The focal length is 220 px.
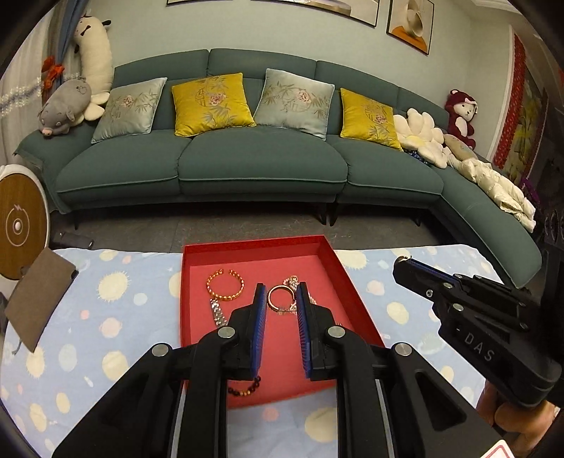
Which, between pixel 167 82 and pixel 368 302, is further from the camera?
pixel 167 82

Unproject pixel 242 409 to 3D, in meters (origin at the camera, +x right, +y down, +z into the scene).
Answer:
(-0.048, 0.202, 0.194)

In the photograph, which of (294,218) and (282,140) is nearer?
(282,140)

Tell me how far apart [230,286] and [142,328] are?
0.509 ft

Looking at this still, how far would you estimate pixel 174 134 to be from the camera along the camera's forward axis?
0.90m

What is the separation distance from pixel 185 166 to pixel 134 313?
63.7 cm

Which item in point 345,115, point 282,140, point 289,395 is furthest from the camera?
point 345,115

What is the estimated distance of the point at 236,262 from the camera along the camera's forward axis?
0.36 metres

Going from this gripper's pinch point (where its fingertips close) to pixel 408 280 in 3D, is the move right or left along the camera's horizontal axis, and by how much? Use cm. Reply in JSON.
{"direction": "right", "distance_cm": 9.2}

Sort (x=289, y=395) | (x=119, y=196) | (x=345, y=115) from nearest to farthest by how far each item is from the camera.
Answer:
(x=289, y=395) < (x=119, y=196) < (x=345, y=115)

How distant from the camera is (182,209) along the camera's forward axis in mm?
1087

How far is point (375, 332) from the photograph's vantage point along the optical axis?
0.25 m

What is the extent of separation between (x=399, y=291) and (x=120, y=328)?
47.8 centimetres

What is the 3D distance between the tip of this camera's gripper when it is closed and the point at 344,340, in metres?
0.07

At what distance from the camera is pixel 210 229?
3.283ft

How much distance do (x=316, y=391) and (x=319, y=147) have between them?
94.3cm

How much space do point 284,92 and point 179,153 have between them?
66.7 cm

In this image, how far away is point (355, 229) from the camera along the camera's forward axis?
3.749ft

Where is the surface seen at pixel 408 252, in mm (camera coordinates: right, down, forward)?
(292, 36, 452)

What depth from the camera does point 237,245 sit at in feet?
1.12

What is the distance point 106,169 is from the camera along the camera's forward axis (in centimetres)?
65.6

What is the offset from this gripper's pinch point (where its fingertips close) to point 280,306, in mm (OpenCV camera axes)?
(-4, 69, 185)

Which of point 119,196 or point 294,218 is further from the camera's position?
point 294,218

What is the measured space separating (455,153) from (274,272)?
1.84 m

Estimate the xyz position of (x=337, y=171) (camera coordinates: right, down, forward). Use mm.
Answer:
(227, -275, 876)

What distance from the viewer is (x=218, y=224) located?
3.387ft

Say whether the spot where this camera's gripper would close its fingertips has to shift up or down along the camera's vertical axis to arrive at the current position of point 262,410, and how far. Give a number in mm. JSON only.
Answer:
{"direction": "down", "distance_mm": 170}
